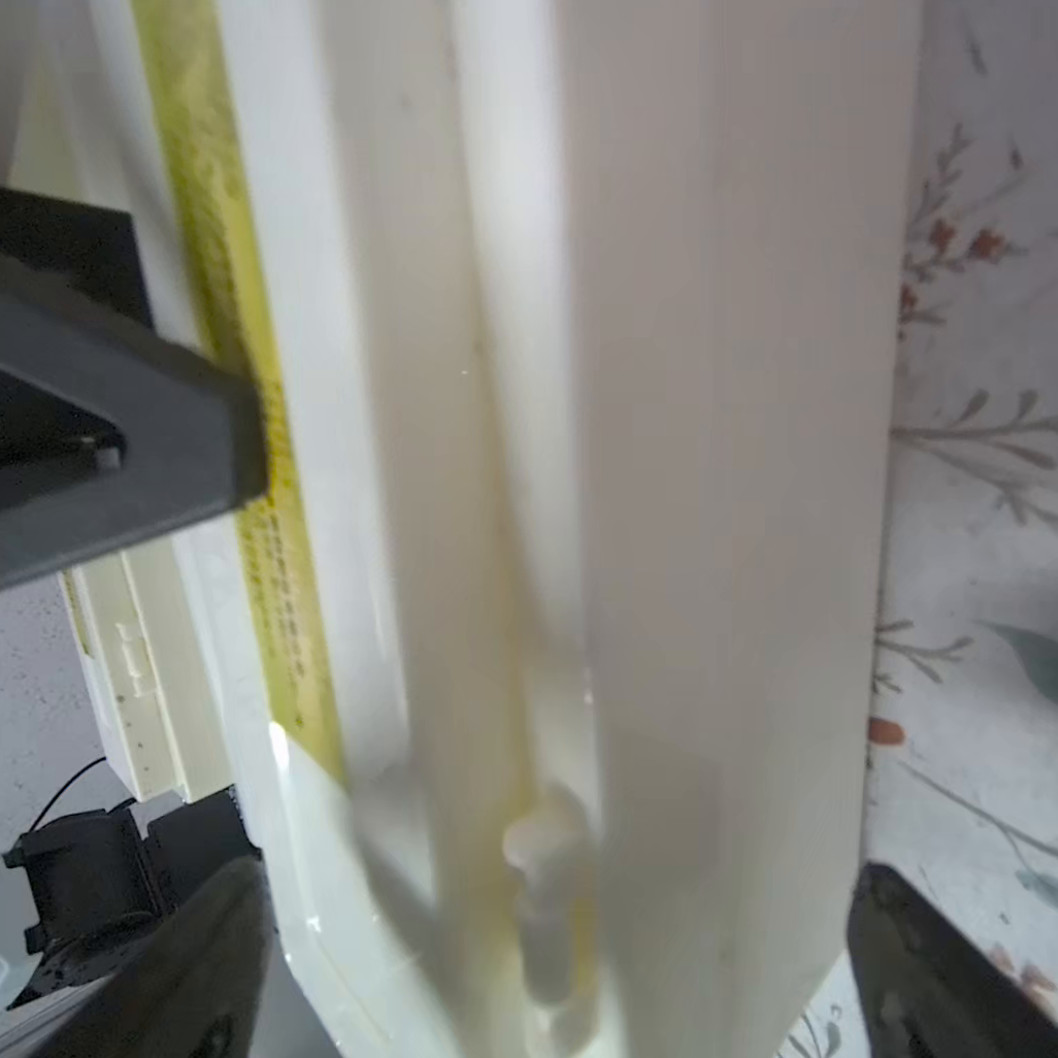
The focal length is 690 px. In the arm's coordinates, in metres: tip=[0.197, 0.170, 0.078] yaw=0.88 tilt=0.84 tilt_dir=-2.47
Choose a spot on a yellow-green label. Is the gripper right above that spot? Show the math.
Yellow-green label: pixel (171, 0)
Spot straight below the gripper: (562, 909)
Error right in the image ≈ -0.047 m
Error up in the image ≈ 0.106 m
Image right, in the arm's axes = (cos(yaw), sin(yaw)) = (cos(0.88), sin(0.88)) = (0.637, 0.771)
Image up, in the arm's axes = (-sin(yaw), cos(yaw)) = (-0.771, 0.637)
Move = error right × image right + error up × image up = -0.047 × (0.637, 0.771) + 0.106 × (-0.771, 0.637) = (-0.112, 0.031) m
New position = tip + move = (0.197, 0.170) + (-0.112, 0.031) = (0.085, 0.201) m
Length of the move = √((-0.112)² + 0.031²) = 0.116 m
Lined up (within 0.02 m)? 0.116 ≥ 0.02, so no
